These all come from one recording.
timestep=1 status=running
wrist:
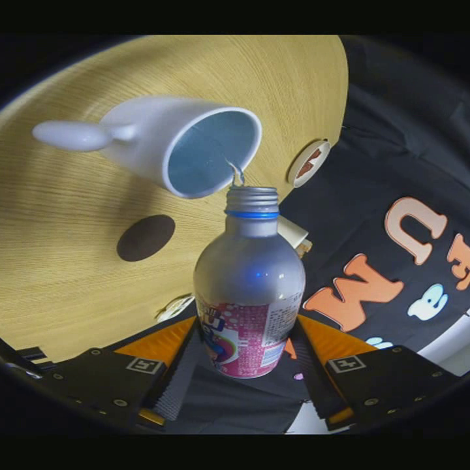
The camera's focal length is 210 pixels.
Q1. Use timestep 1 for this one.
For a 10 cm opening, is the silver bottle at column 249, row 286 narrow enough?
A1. yes

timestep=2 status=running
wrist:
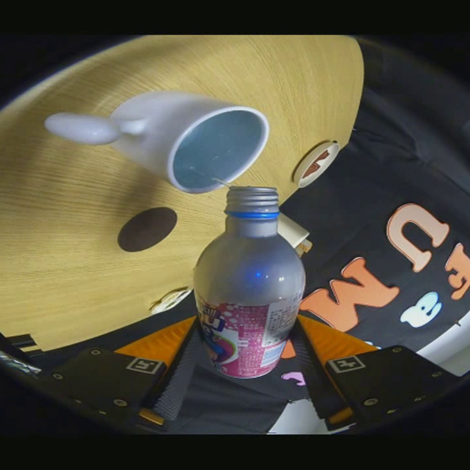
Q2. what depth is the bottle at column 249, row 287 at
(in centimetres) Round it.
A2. 10 cm

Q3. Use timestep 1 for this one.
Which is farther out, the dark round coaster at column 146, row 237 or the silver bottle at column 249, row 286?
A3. the dark round coaster

